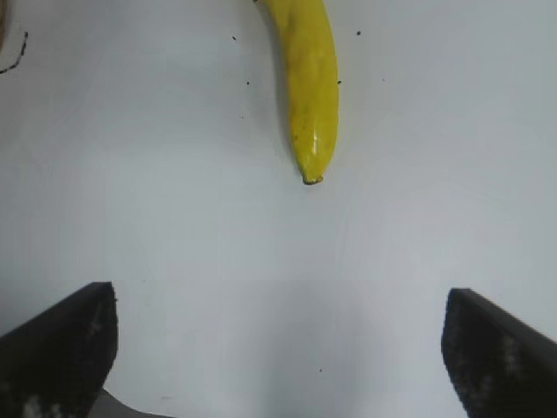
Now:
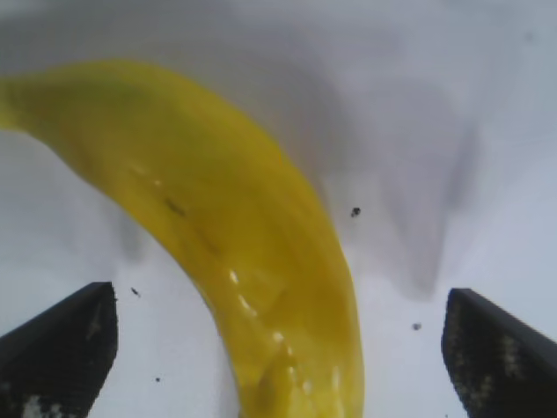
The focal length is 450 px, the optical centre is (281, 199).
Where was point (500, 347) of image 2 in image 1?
on the gripper
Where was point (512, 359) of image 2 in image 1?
on the gripper
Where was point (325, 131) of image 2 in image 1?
out of view
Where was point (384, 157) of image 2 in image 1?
out of view
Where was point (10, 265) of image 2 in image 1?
[185, 17]
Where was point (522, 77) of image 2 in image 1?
out of view
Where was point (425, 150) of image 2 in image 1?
out of view
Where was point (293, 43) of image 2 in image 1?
out of view
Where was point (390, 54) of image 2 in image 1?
out of view
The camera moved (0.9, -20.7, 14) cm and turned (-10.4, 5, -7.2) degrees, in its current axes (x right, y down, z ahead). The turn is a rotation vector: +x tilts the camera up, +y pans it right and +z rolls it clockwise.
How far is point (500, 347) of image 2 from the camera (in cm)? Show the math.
Same point in image 1: it moves with the camera, so can't triangulate
Estimated depth ≈ 9.6 cm
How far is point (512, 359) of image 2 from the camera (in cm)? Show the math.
Same point in image 1: it moves with the camera, so can't triangulate
Estimated depth ≈ 9.2 cm
